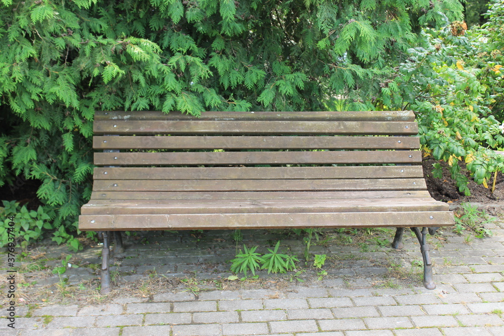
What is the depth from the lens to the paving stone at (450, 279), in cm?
310.5
